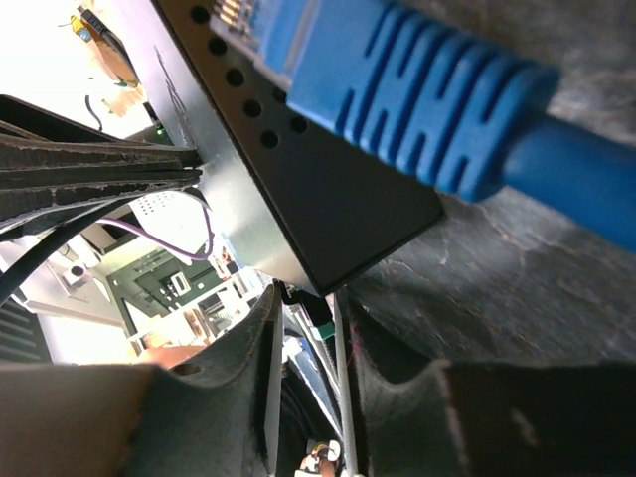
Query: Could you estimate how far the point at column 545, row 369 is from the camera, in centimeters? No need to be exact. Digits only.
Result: 3
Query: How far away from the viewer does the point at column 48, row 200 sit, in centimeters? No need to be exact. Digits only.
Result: 10
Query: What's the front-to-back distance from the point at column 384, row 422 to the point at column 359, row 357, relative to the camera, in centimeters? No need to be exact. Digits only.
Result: 3
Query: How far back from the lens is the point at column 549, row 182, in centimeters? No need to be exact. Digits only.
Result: 3
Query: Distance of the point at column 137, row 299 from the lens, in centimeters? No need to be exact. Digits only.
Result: 430
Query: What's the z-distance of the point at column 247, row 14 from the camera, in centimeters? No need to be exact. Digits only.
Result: 5
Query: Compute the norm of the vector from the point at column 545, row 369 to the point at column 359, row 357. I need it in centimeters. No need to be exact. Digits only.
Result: 5
